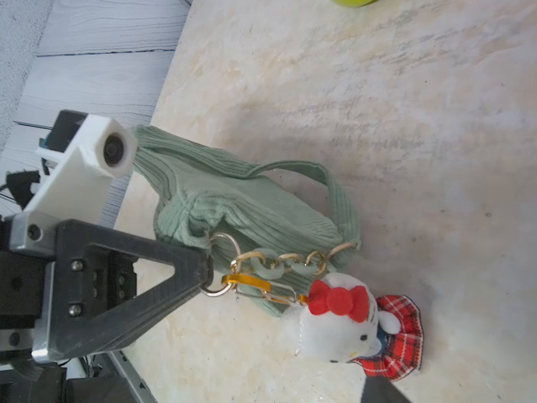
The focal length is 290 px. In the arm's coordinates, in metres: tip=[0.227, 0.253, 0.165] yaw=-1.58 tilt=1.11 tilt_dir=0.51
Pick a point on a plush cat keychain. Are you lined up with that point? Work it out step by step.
Plush cat keychain: pixel (333, 329)
Going straight down, the gripper lands at: (395, 370)
Error right in the picture ≈ -0.006 m
Error up in the picture ≈ 0.019 m
Picture right, in the arm's axes = (cos(yaw), sin(yaw)) = (cos(-1.58), sin(-1.58)) = (-0.009, -1.000)
Picture up, in the arm's axes = (-sin(yaw), cos(yaw)) = (1.000, -0.009)
Move = error right × picture right + error up × picture up = -0.006 × (-0.009, -1.000) + 0.019 × (1.000, -0.009) = (0.019, 0.006) m
Target = tip + move = (0.227, 0.253) + (0.019, 0.006) = (0.246, 0.259) m
Length of the move = √(0.019² + 0.006²) = 0.01992 m
Lined up (within 0.02 m)? 0.01992 < 0.02, so yes
